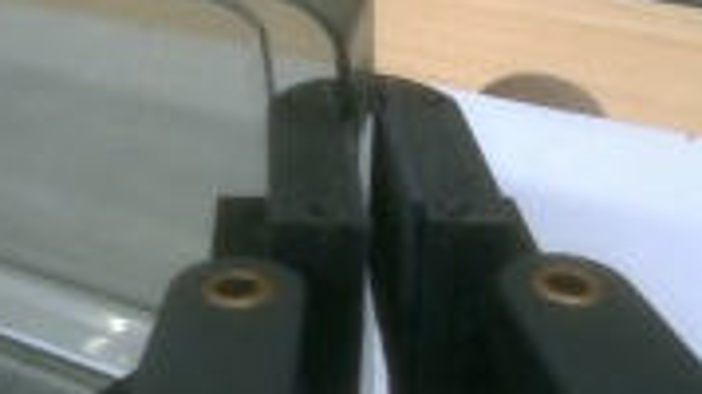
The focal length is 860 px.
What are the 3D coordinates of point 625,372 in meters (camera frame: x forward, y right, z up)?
(0.064, 0.019, -0.012)

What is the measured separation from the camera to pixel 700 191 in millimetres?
283

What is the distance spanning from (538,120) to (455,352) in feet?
0.75

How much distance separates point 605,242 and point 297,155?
0.20 m

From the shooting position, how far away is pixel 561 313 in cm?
7.0

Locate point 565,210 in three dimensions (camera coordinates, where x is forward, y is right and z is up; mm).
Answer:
(278, 67, -4)

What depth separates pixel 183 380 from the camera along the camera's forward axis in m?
0.06

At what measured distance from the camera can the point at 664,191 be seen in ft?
0.93

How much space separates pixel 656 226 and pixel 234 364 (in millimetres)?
234

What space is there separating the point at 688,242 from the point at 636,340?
0.22 metres

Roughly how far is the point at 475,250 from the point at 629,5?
0.33 meters

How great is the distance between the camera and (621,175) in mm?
287

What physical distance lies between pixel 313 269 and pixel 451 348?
0.01 metres

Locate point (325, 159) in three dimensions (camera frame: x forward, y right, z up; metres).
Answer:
(0.089, -0.003, 0.004)

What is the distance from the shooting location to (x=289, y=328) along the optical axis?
6.7cm

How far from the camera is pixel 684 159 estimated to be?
29.1cm

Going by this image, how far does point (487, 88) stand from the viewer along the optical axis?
340 millimetres

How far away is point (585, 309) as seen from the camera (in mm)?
70
